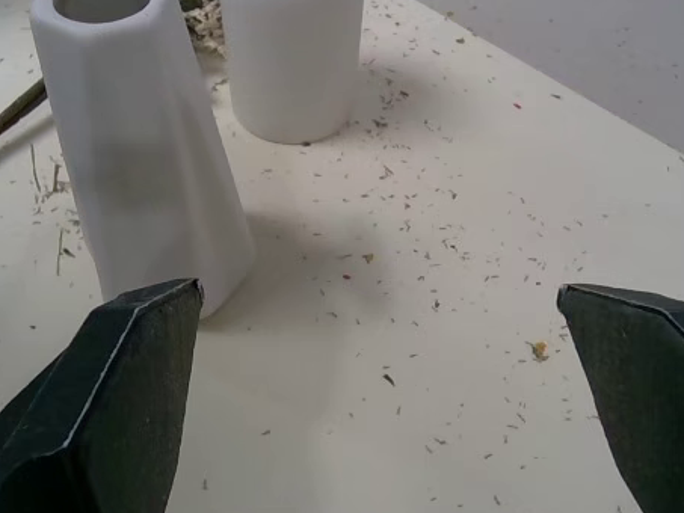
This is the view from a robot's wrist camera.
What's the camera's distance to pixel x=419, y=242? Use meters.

The camera is 0.32 meters from pixel x=419, y=242.

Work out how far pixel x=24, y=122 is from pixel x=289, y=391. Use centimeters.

Close to 23 centimeters.

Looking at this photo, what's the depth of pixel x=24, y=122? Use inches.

About 14 inches from the camera.

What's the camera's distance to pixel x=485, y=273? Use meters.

Around 0.31 meters.

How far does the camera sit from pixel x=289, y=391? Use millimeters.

Around 262 millimeters.

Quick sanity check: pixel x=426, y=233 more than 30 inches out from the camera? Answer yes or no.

no

